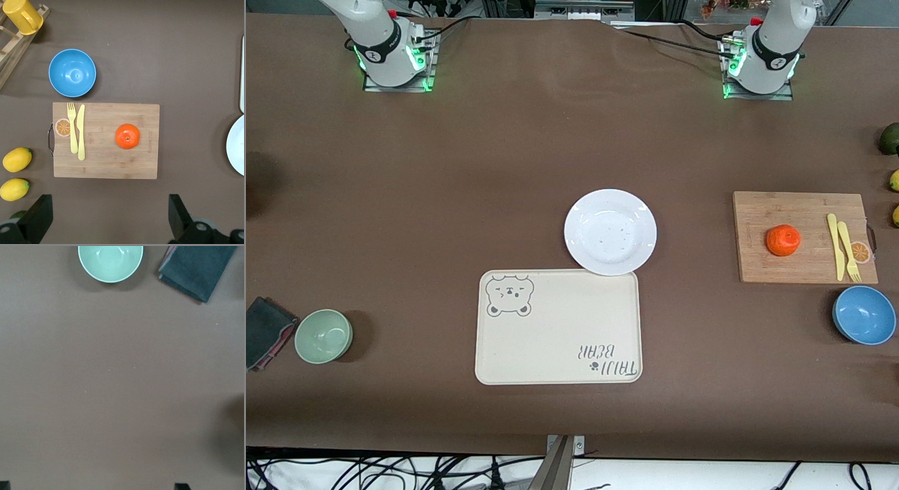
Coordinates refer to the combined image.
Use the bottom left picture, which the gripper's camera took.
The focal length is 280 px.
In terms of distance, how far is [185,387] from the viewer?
612 millimetres

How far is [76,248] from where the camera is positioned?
57.3 centimetres

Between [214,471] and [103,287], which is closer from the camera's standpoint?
[103,287]

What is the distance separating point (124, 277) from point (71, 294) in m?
0.116

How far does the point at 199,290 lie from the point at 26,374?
0.399 meters

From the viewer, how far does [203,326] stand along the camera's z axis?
1.969 ft

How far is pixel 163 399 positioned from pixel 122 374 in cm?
10.7

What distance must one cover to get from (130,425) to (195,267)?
0.354 m

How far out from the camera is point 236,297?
597 millimetres

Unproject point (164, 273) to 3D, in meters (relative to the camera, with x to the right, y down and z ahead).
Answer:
(0.083, -0.186, 0.561)

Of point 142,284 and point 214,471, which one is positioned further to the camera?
point 214,471

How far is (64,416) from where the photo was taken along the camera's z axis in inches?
23.89

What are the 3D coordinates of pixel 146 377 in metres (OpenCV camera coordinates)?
(0.052, 0.020, 0.606)

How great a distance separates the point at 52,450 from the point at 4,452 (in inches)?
4.33

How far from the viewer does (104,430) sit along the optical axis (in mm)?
614

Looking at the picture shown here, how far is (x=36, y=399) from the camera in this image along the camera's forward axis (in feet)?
1.970

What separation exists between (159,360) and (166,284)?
0.157 metres

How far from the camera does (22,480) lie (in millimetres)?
617

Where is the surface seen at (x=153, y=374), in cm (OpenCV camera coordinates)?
(6.7, 1.6, 60.6)

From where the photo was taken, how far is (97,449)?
61.8 cm
